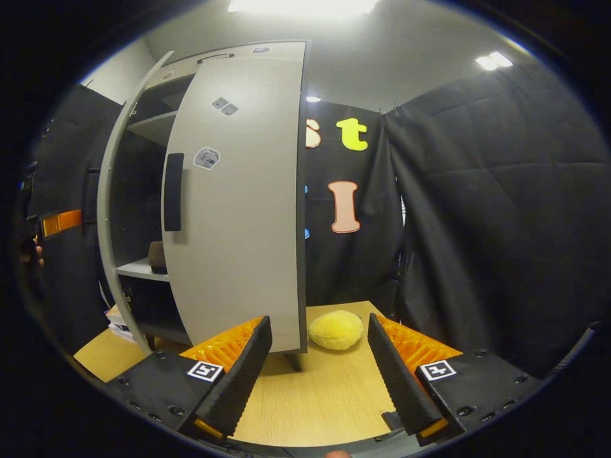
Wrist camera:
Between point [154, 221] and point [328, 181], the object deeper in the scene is point [328, 181].
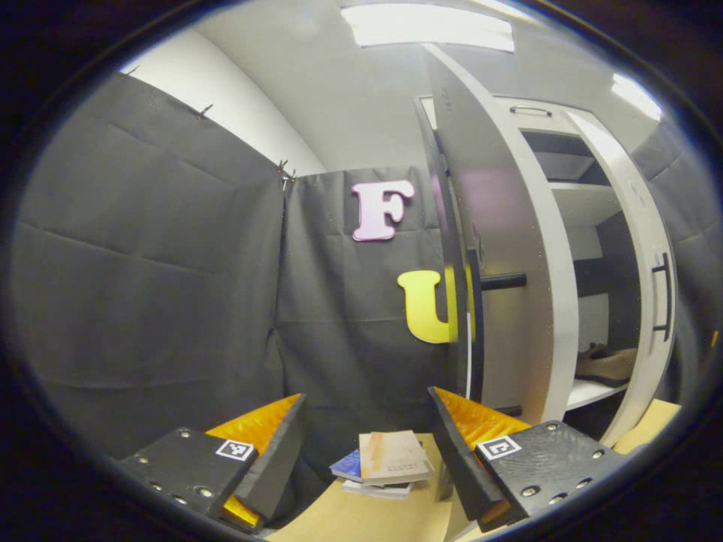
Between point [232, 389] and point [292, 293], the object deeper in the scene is point [292, 293].
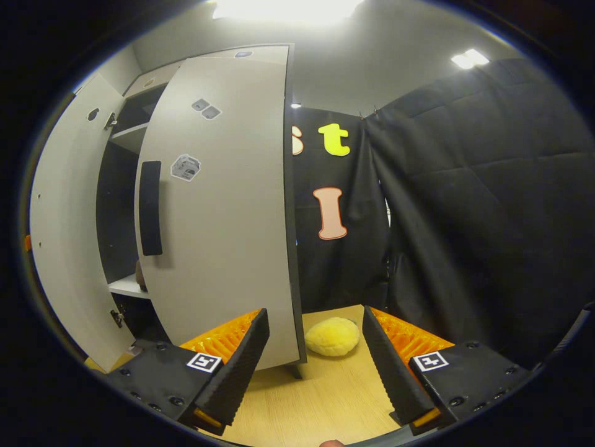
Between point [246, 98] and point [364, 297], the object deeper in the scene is point [364, 297].
